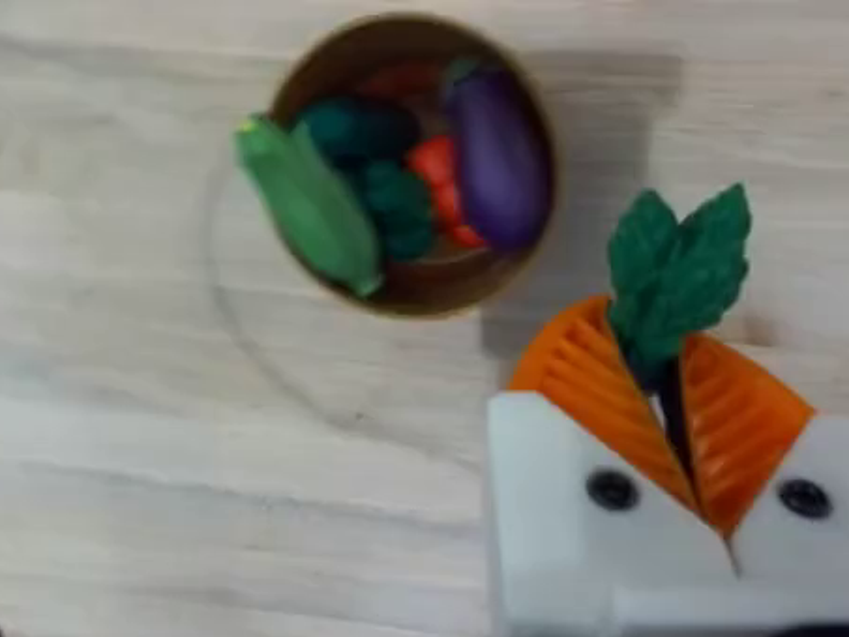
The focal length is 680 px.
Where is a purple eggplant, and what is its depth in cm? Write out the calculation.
Position in the image: (503, 171)
Opposite edges: (488, 70), (514, 249)
Size in the image = √((514 - 488)² + (249 - 70)²) = 181 px
Actual size ≈ 8.9 cm
Distance from the camera = focal length × actual size / size in the image = 680 × 8.9 / 181 = 33.4 cm
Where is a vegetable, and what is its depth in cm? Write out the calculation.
Position in the image: (328, 235)
Opposite edges: (253, 119), (370, 294)
Size in the image = √((370 - 253)² + (294 - 119)²) = 211 px
Actual size ≈ 9.6 cm
Distance from the camera = focal length × actual size / size in the image = 680 × 9.6 / 211 = 30.9 cm
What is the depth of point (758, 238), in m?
0.412
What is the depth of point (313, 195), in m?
0.313
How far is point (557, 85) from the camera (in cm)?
41.0
